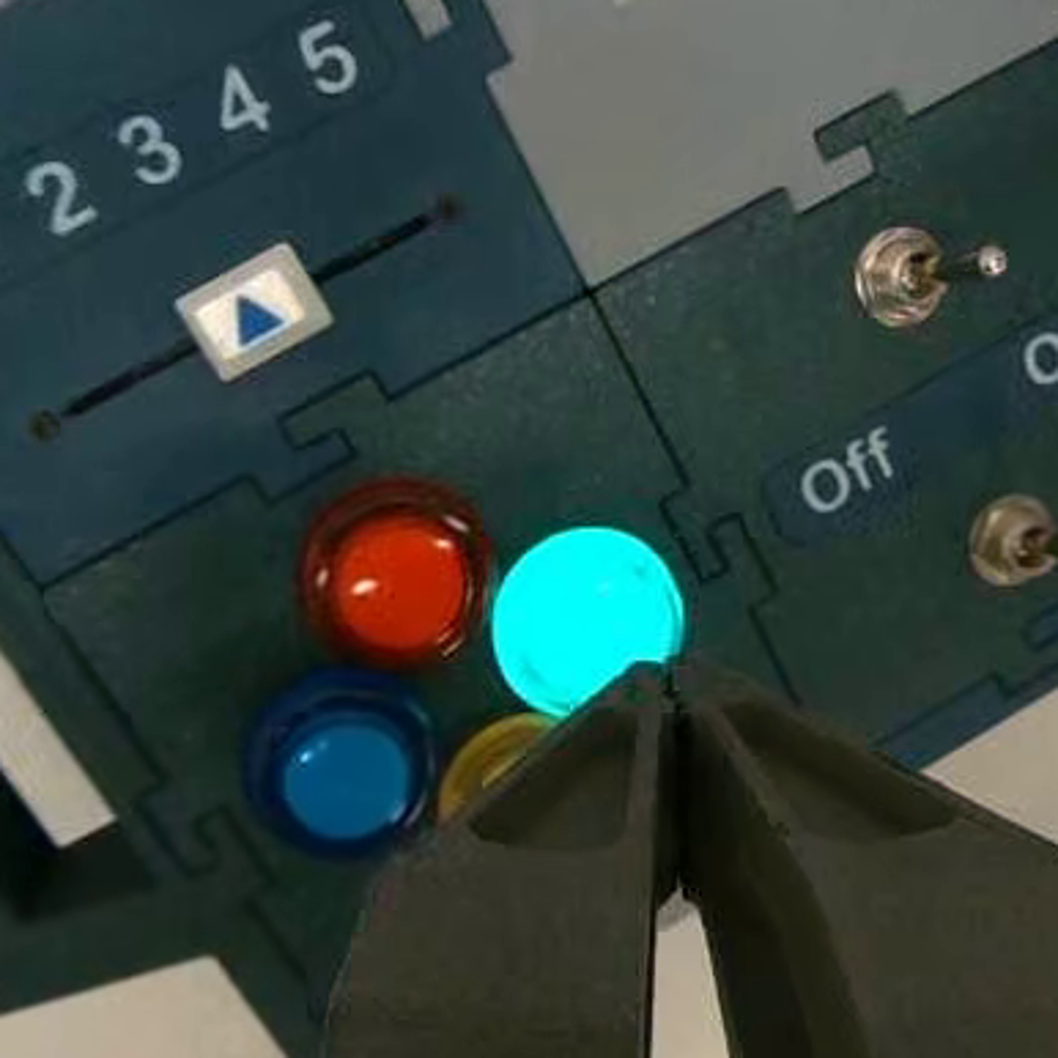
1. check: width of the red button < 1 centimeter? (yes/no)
No.
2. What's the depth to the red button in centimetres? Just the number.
18.6
